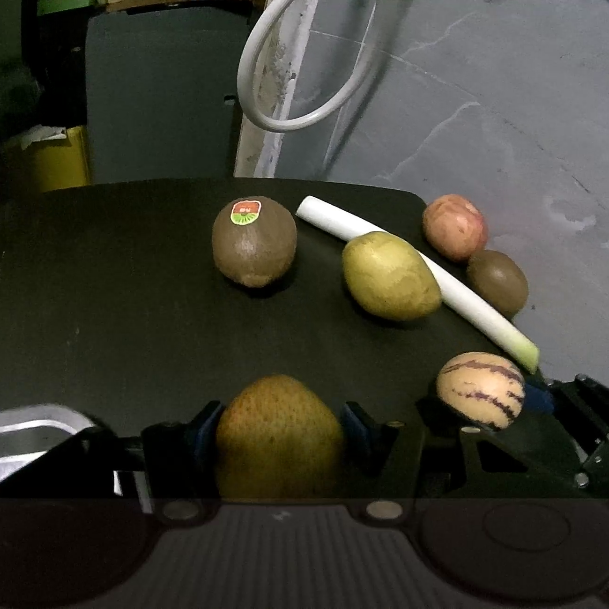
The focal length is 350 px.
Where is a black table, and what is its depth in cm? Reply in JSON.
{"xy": [92, 304], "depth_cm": 19.4}
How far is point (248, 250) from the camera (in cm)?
20.1
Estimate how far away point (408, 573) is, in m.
0.041
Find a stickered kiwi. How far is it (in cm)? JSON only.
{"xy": [253, 241], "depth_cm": 20.1}
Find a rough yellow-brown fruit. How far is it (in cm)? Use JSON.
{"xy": [279, 445], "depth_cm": 11.5}
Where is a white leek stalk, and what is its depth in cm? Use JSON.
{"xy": [480, 309], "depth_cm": 24.4}
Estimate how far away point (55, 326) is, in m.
0.180
